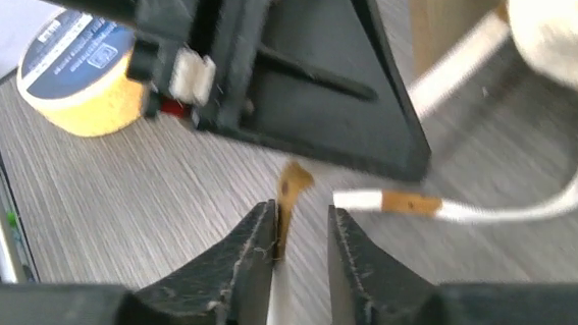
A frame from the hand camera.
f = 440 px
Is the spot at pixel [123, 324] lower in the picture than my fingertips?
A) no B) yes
B) yes
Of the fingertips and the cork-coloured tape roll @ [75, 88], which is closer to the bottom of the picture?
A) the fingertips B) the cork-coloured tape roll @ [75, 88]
A) the fingertips
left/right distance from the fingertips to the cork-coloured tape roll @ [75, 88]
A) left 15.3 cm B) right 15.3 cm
A) left 15.3 cm
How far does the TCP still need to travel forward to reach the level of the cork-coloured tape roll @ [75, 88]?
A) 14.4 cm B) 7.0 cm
A) 14.4 cm
